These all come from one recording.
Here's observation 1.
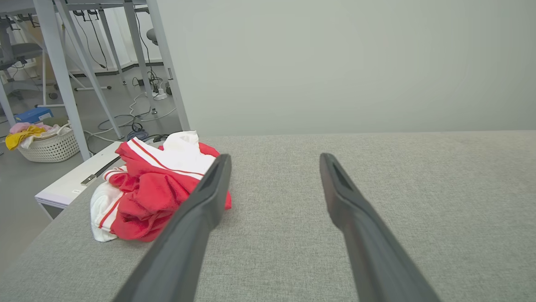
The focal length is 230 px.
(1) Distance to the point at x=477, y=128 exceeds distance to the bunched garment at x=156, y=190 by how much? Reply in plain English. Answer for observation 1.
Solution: Close to 43.0 cm.
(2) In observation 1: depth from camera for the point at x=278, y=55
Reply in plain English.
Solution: The depth is 60.0 cm.
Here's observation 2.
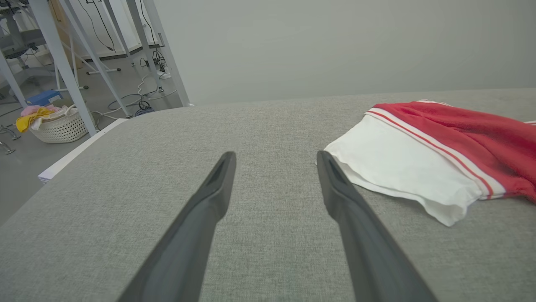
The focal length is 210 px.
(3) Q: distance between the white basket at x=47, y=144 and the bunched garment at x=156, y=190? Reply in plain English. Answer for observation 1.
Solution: Straight line: 118.8 cm.
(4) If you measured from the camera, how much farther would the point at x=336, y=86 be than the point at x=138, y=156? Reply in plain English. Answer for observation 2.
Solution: The gap is 31.0 cm.
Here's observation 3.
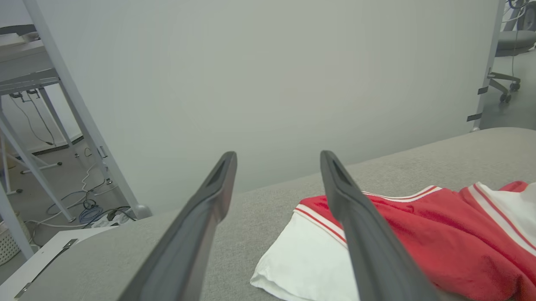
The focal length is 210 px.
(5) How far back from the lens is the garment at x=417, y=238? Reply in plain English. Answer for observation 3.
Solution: Close to 22.9 cm.
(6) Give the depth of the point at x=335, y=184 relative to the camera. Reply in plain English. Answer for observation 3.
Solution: I'd say 8.3 cm.
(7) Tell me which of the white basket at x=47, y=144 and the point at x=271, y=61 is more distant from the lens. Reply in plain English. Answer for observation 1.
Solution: The white basket at x=47, y=144 is deeper.
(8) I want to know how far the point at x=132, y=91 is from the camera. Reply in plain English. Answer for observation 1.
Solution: Depth: 198.8 cm.
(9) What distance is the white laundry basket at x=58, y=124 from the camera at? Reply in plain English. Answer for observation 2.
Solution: About 94.1 cm.
